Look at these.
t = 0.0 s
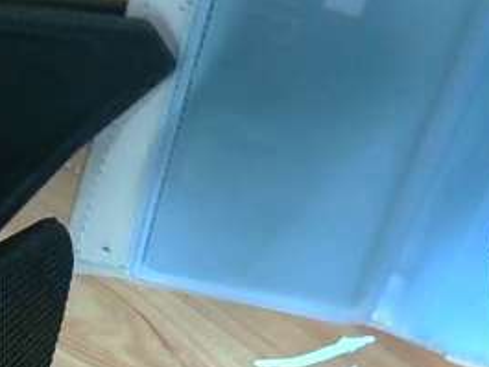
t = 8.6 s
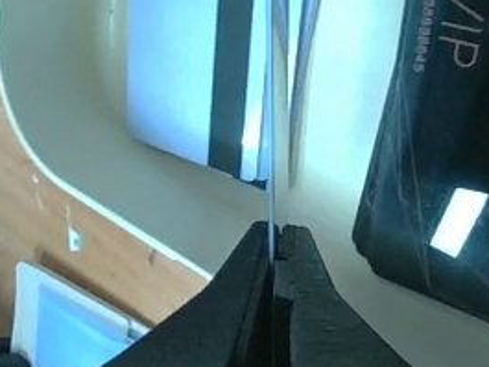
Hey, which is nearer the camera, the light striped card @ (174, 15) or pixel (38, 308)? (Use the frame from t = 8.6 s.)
light striped card @ (174, 15)
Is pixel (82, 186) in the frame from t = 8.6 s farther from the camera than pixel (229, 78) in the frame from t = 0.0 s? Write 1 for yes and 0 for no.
1
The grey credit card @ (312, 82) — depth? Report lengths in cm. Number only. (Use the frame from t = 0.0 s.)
18
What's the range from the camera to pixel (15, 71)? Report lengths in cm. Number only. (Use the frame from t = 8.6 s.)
24
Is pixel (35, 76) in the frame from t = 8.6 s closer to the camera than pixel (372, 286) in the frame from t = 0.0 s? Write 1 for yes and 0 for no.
0
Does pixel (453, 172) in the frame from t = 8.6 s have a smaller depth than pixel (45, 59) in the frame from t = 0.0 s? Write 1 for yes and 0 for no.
0
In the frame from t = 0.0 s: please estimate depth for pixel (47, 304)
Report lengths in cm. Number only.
14
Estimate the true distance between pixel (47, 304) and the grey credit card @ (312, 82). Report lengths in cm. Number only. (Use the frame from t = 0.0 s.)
8
